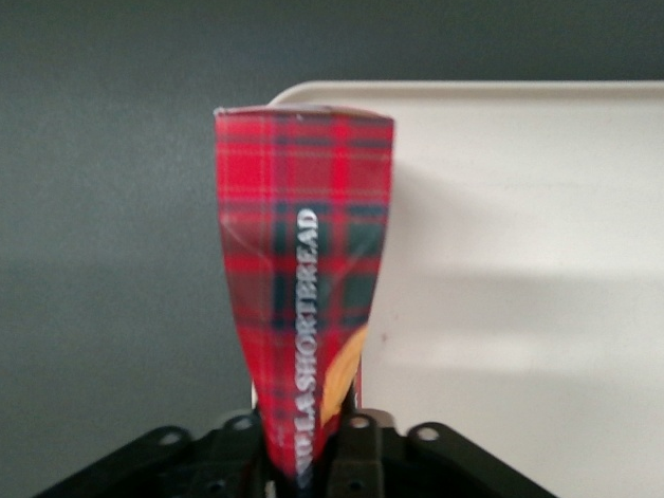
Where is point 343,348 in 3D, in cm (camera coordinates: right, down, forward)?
(0.3, 2.4, 9.7)

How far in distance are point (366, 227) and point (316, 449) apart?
0.188 feet

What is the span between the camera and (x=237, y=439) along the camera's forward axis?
4.28 inches

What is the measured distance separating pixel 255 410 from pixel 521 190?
0.541 ft

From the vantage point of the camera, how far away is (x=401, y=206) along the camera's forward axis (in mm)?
209

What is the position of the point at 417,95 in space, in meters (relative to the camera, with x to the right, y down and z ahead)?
(0.042, -0.075, 0.201)

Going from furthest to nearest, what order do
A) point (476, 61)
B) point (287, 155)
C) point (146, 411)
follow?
1. point (146, 411)
2. point (476, 61)
3. point (287, 155)

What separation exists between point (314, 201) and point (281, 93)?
5.57 inches

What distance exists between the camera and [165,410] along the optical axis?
8.82 inches

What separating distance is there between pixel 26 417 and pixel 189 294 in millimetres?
116

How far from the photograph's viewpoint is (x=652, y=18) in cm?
19.8

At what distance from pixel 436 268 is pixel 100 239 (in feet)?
0.586

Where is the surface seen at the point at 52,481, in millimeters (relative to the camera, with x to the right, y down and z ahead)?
(-156, 130, 229)

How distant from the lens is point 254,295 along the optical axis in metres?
0.091

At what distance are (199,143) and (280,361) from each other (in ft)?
0.512

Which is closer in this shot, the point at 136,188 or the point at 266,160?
the point at 266,160

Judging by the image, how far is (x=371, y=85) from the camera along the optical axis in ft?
0.657

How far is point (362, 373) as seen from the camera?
0.214 m

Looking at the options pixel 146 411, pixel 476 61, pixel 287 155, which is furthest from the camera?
pixel 146 411

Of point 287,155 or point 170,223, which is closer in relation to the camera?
point 287,155

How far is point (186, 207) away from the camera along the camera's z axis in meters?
0.218

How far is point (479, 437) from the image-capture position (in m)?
0.213

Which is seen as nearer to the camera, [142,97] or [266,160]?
[266,160]
